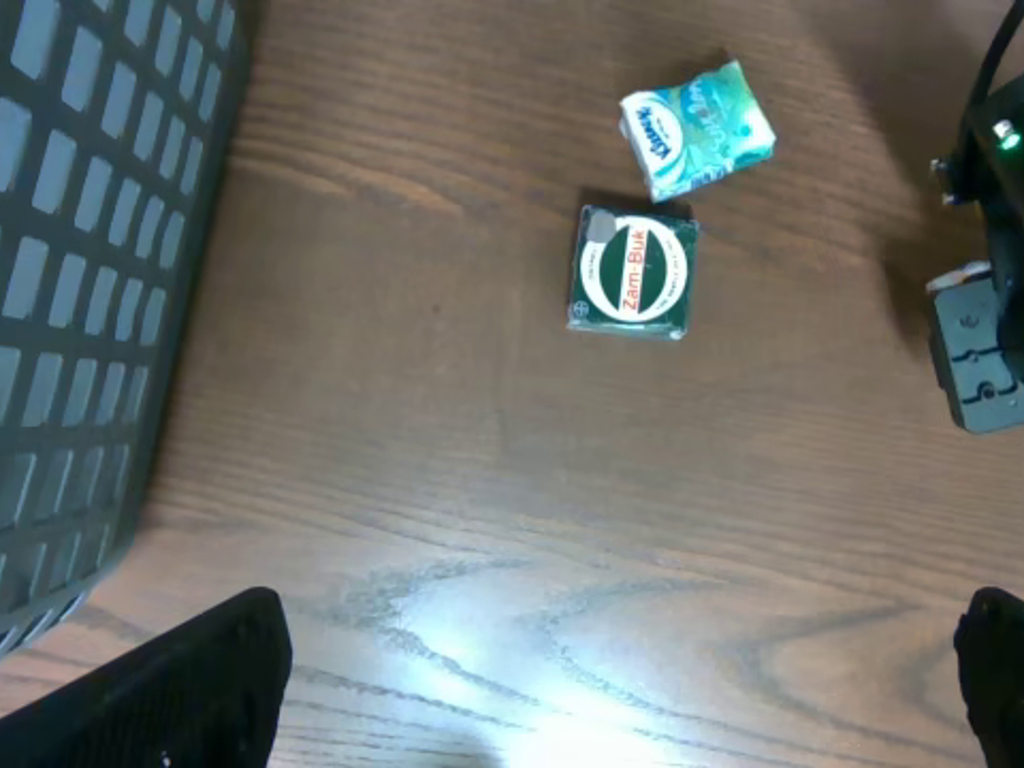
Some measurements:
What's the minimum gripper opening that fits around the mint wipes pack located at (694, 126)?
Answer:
6.9 centimetres
